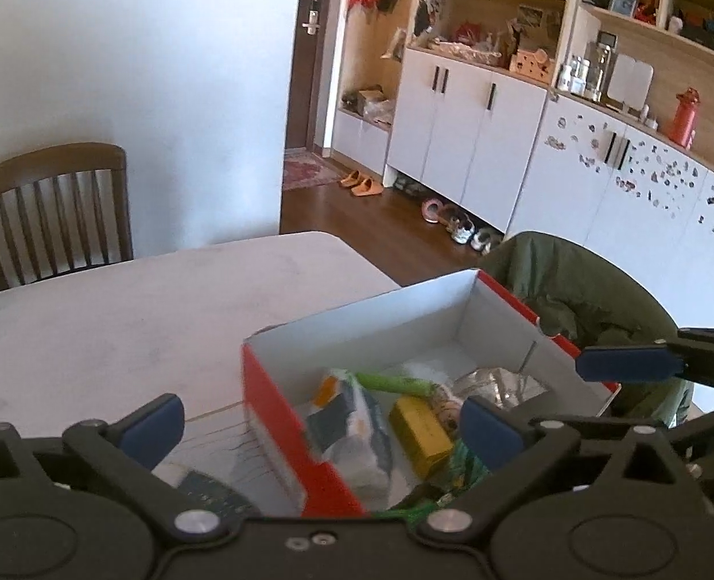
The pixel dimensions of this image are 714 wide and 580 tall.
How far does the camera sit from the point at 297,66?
9.094 feet

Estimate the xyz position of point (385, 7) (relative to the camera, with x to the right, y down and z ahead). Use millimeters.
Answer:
(237, -2016, 2571)

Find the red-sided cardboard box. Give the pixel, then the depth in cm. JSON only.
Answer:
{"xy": [276, 413], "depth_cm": 29.5}

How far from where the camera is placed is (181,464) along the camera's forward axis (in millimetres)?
330

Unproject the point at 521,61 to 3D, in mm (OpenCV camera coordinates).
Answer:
(886, -1205, 1912)

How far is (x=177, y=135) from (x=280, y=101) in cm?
34.6

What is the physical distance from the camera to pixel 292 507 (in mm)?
320

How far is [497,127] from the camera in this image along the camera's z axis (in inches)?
77.94

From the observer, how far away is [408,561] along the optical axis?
0.165ft

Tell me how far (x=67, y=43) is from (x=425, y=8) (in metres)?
2.105

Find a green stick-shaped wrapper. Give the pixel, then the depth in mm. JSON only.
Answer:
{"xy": [391, 384], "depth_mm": 412}

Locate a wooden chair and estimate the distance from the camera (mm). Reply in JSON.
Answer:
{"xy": [46, 217], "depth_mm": 906}

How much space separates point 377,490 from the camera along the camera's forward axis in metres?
0.333

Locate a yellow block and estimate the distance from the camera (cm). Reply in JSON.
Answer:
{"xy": [420, 433], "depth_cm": 36.7}

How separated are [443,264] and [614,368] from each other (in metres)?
2.051

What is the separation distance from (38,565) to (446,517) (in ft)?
0.202

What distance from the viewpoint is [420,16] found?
218.4cm

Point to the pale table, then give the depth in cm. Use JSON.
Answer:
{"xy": [76, 321], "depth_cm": 43.8}

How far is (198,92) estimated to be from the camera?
1.078 meters

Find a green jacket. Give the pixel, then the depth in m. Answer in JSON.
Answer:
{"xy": [581, 292], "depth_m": 0.725}

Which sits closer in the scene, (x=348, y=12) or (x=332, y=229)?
(x=332, y=229)

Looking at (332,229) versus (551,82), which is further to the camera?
(332,229)

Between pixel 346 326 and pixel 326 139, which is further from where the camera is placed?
pixel 326 139
